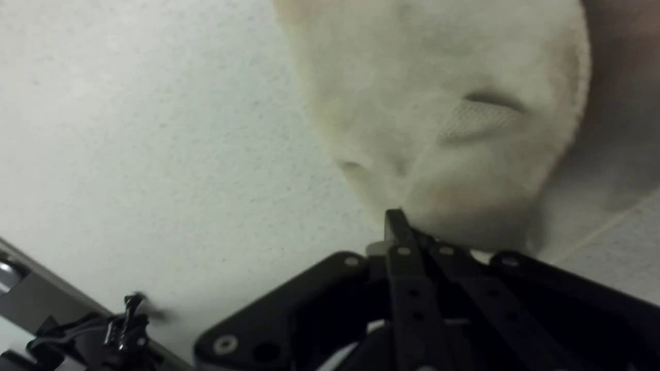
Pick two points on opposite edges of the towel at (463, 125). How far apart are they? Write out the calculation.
True size ≈ 12.2 cm
Endpoints: (315, 125), (578, 125)
Apparent size = 578 − 315 = 263 px
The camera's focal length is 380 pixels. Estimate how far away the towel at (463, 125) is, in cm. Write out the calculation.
Depth = focal length × true size ÷ apparent size = 380 × 12.2 ÷ 263 = 17.6 cm
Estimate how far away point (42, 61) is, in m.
0.241
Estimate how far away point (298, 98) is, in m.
0.204
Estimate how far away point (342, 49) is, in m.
0.176
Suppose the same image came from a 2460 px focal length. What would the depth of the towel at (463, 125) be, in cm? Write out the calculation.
Depth = focal length × true size ÷ apparent size = 2460 × 12.2 ÷ 263 = 114.1 cm
